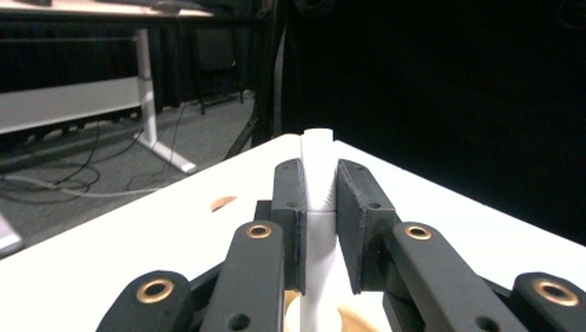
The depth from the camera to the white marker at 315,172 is 9.5 centimetres.
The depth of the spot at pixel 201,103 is 225.6 centimetres.
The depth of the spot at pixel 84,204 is 125.0 centimetres.
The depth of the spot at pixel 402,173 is 47.8 centimetres.
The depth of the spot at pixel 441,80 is 107.6 centimetres.
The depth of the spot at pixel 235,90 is 258.6 centimetres.
